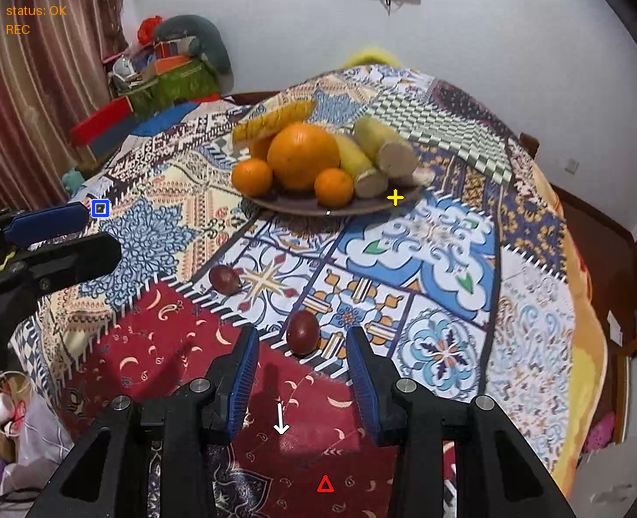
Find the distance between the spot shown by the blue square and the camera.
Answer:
About 11.8 inches.
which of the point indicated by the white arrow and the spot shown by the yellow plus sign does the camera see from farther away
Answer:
It's the spot shown by the yellow plus sign.
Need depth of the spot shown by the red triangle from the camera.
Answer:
It's about 3.9 inches away.
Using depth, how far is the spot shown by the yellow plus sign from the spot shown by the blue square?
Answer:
Best guess: 15.6 inches.
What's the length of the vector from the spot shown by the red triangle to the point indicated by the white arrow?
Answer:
roughly 1.4 inches
